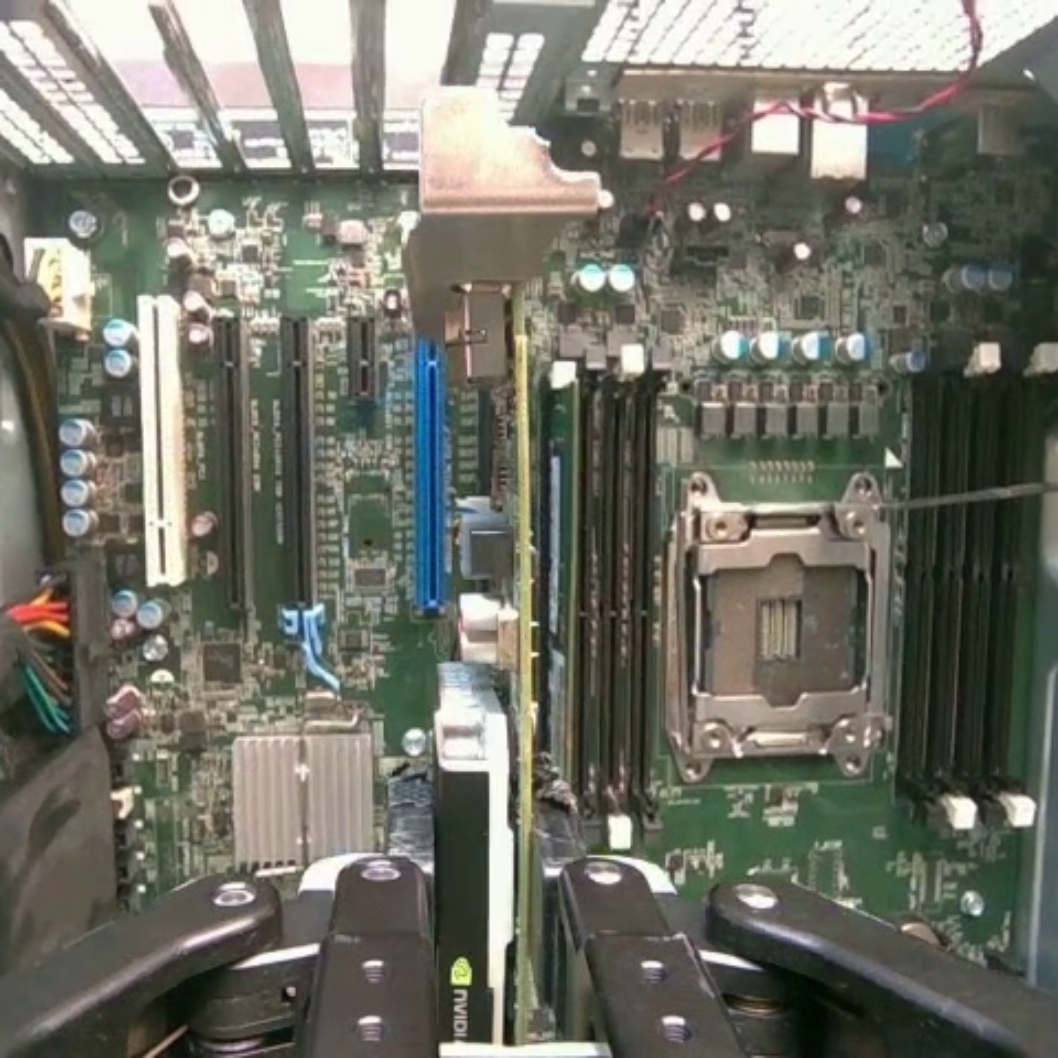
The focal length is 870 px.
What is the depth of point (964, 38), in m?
0.221
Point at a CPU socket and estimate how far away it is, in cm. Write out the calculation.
Position in the image: (776, 585)
Edges: (776, 503), (776, 754)
Apparent span = 754 − 503 = 251 px
Physical span ≈ 8.4 cm
Depth = focal length × physical span / apparent span = 870 × 8.4 / 251 = 29.1 cm
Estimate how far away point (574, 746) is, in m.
0.282
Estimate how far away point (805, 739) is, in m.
0.288
